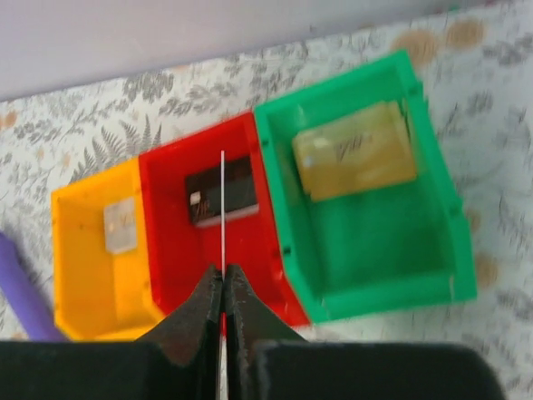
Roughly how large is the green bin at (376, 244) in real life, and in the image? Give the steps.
True size ~ 17.8 cm
Edge pixels: (342, 75), (389, 310)
Size in pixels = sqrt((389 - 342)**2 + (310 - 75)**2) = 240 px
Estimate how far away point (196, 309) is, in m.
0.10
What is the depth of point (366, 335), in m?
0.33
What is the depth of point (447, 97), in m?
0.33
